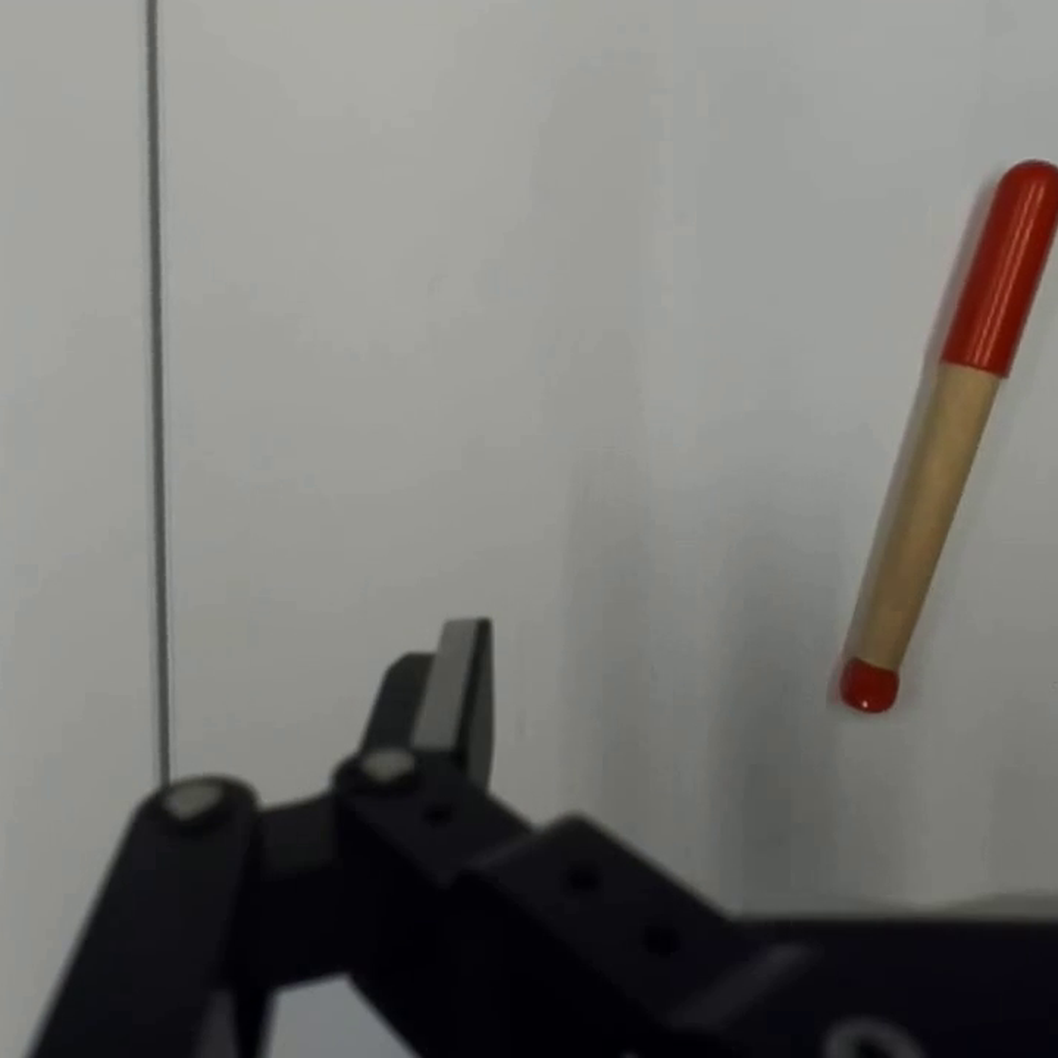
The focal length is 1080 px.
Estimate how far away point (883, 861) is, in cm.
27.6
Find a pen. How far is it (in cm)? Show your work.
Position in the image: (941, 454)
Edges: (854, 707), (1035, 163)
Size in the image = √((1035 - 854)² + (707 - 163)²) = 573 px
Real size ≈ 13.2 cm
Distance = focal length × real size / size in the image = 1080 × 13.2 / 573 = 24.9 cm
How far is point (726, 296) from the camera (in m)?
0.27
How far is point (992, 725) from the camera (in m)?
0.27
